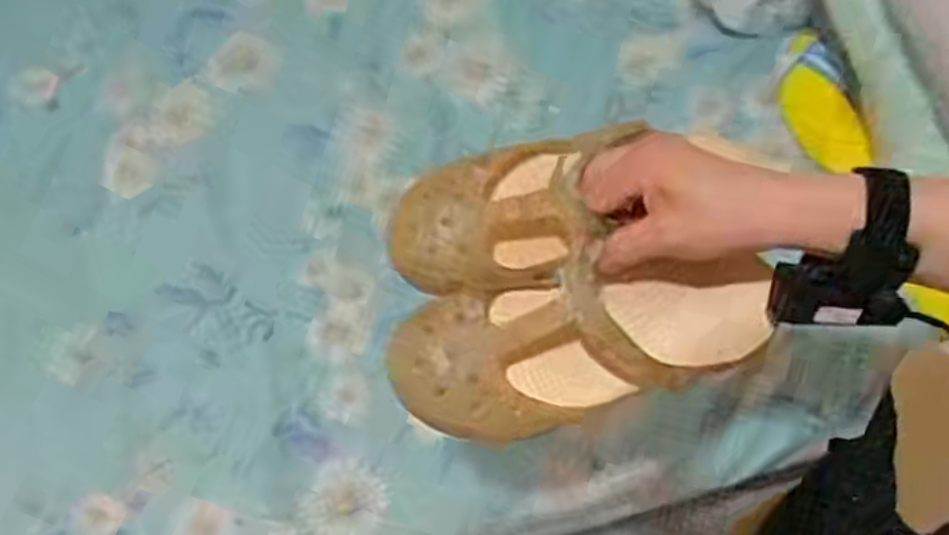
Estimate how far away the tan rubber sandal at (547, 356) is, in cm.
52.2
